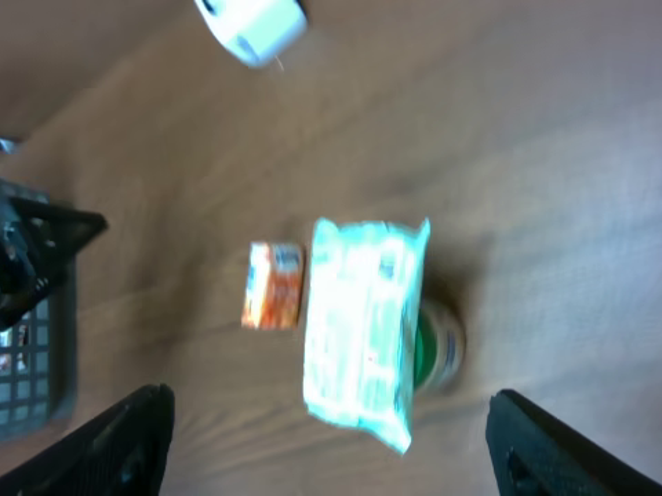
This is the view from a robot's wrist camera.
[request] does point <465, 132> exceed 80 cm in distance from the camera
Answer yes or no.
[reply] No
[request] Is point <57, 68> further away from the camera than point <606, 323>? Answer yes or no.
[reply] Yes
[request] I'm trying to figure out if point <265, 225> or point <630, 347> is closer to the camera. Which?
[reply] Point <630, 347>
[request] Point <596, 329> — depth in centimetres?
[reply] 29.3 cm
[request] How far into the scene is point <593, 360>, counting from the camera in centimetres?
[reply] 29.2 cm
